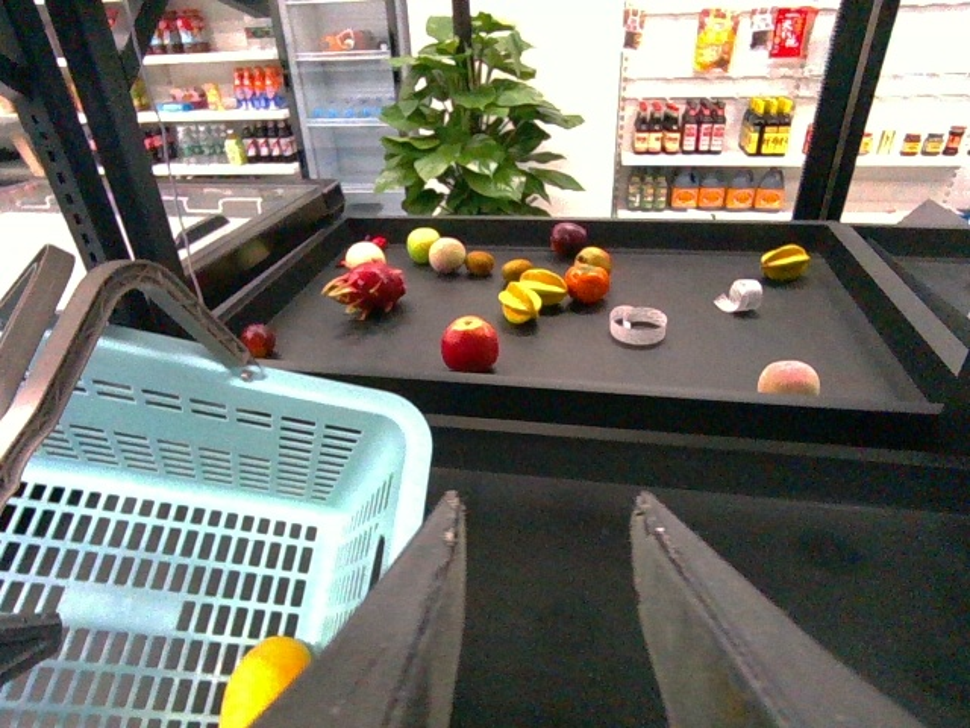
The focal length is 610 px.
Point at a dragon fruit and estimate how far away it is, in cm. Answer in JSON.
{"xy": [366, 287], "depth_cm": 114.1}
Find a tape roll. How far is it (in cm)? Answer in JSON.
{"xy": [637, 322], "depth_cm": 110.4}
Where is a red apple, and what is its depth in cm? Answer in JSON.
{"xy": [472, 343], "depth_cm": 96.7}
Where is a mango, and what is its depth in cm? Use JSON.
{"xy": [265, 677], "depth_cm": 42.7}
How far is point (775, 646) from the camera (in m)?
0.065
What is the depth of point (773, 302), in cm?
117.6
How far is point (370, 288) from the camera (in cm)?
114.4
